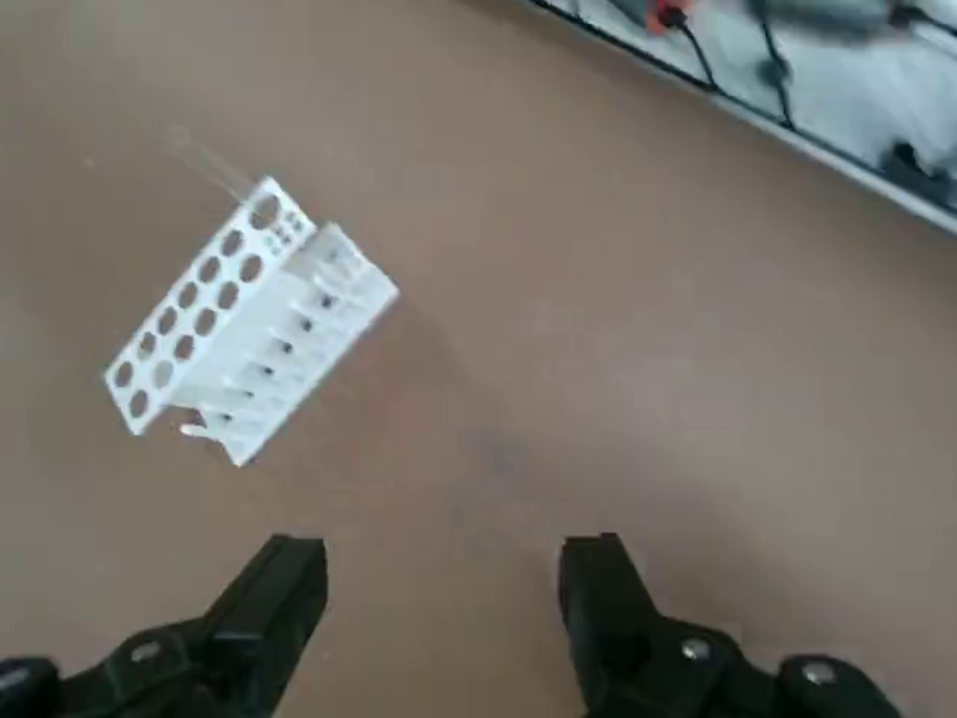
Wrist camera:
How long do you think the white rack is? Use centimeters. A rough figure will do.
21 cm
How much is the width of the white rack? Use centimeters. A rough figure will do.
14 cm
